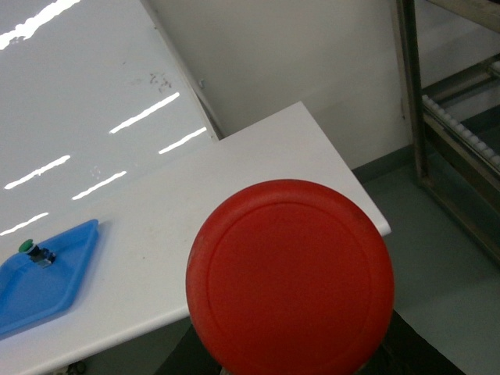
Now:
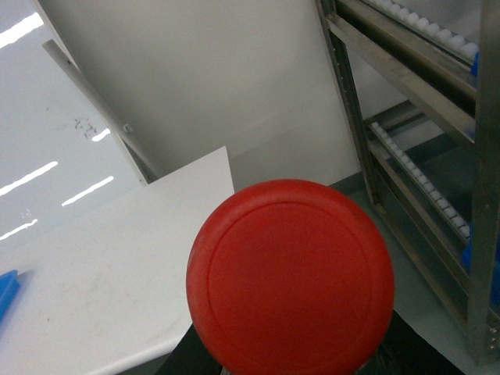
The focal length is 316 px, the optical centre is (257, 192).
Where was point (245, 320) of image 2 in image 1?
on the gripper
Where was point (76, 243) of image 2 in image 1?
[152, 195]
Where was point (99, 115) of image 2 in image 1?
[175, 70]
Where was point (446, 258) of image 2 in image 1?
out of view
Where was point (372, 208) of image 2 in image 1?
[417, 182]
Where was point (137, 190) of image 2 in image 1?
[207, 146]
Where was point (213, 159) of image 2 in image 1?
[290, 113]
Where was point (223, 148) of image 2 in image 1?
[299, 102]
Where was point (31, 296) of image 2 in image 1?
[116, 241]
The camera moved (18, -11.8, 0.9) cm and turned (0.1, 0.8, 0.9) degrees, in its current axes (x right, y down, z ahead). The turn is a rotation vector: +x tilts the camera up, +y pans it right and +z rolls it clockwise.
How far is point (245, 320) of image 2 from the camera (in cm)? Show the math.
Same point in image 1: it moves with the camera, so can't triangulate
Estimated depth ≈ 6.3 cm
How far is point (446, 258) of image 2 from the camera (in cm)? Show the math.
Same point in image 1: out of view, so can't triangulate
Estimated depth ≈ 85.7 cm
